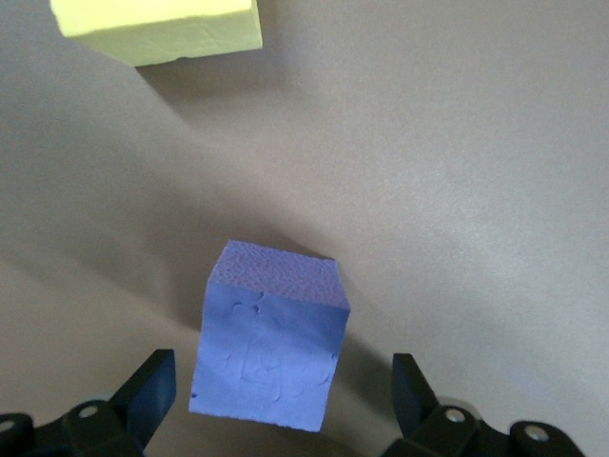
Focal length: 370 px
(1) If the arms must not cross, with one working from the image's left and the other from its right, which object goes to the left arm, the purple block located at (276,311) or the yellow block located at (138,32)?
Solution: the yellow block
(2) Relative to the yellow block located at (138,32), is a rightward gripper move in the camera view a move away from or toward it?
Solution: away from
